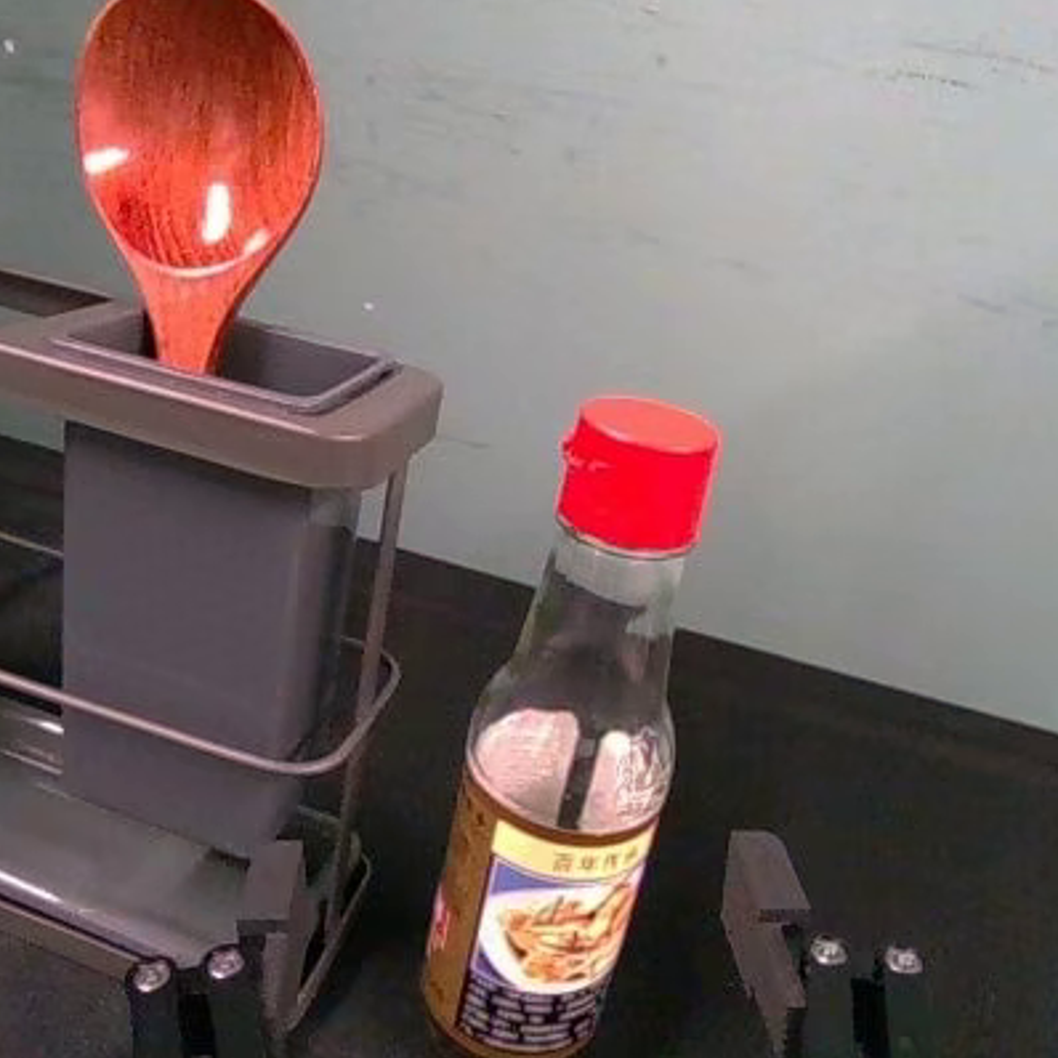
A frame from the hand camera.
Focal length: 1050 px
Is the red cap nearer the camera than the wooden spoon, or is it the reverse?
The red cap.
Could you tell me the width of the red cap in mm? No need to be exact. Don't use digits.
Twenty-eight millimetres.
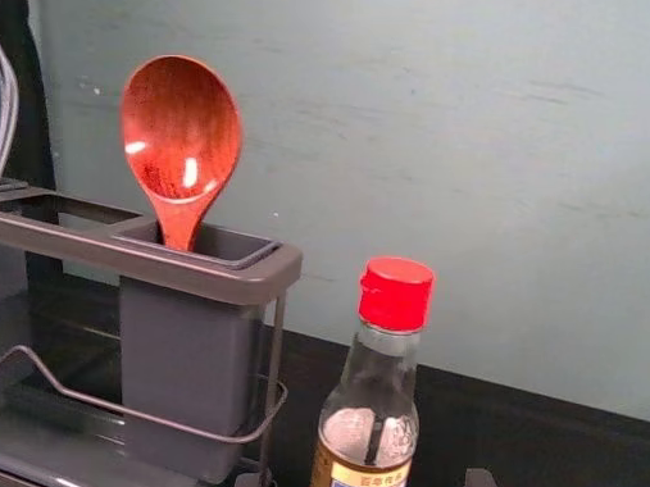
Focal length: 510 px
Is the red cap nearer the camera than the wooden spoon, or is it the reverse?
The red cap.
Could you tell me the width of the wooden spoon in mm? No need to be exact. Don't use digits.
Fifty-eight millimetres.
